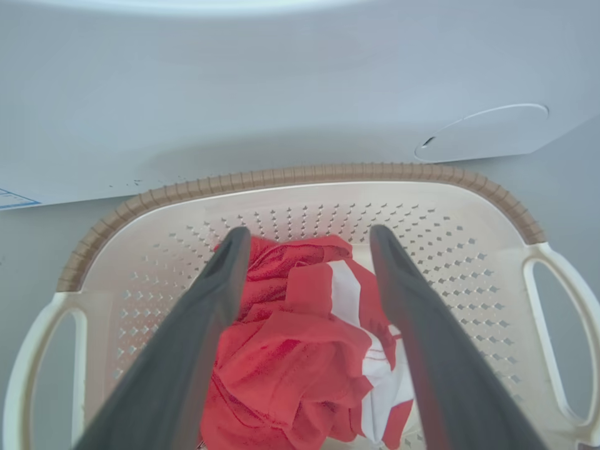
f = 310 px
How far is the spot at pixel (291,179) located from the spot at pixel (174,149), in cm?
10.5
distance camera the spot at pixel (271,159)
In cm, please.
27.8
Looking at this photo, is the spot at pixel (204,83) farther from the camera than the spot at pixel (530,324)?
No
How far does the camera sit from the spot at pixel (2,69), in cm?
15.1
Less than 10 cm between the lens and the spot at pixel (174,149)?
No
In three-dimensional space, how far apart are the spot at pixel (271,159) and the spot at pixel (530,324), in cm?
24.2
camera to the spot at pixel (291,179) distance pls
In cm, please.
21.1
